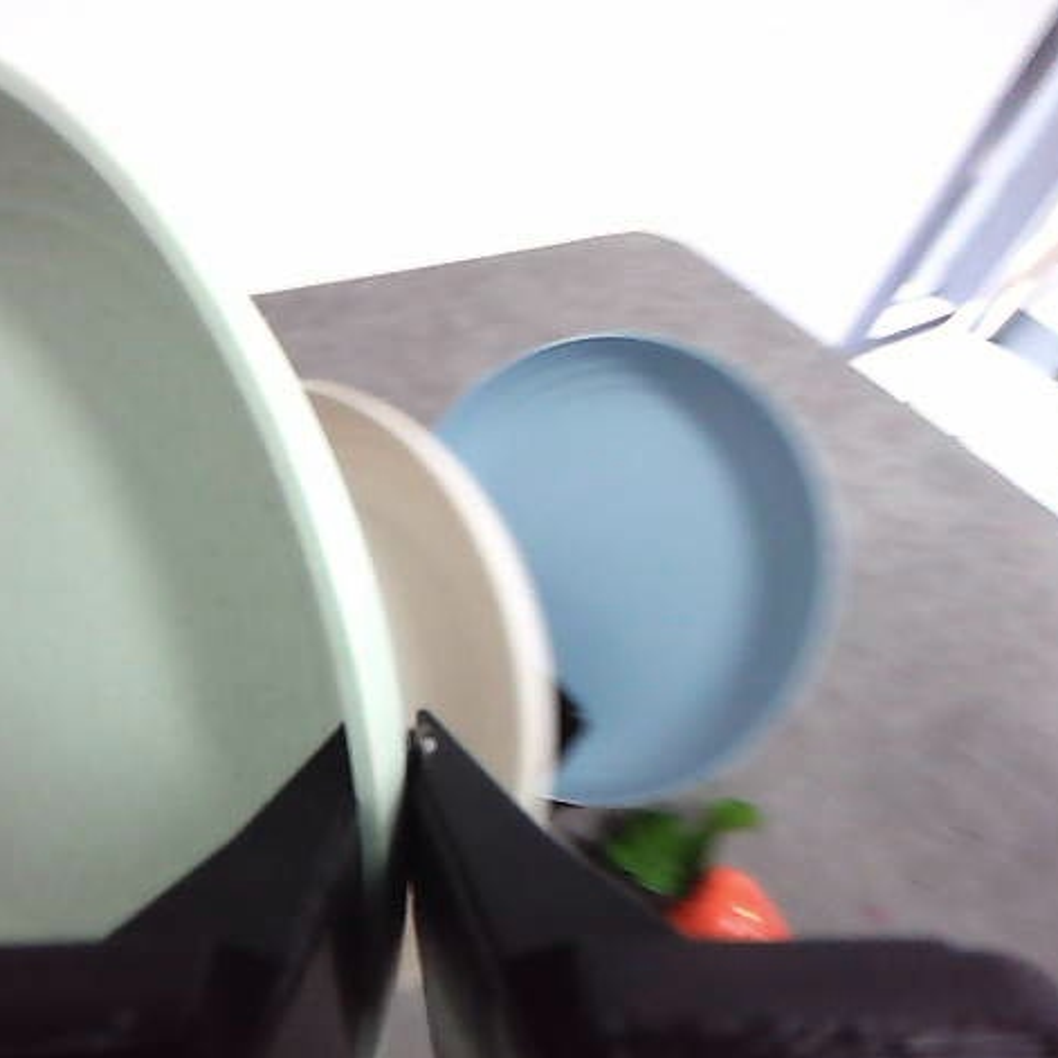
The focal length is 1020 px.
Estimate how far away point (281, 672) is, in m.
0.150
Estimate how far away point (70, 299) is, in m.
0.154
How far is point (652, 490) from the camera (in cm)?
44.6
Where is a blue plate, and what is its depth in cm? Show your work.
Pixel: (654, 493)
Endpoints: (589, 337), (726, 762)
Apparent span = sqrt((726 - 589)**2 + (762 - 337)**2) = 447 px
Physical span ~ 18.9 cm
Distance from the camera = focal length * physical span / apparent span = 1020 * 18.9 / 447 = 43.1 cm
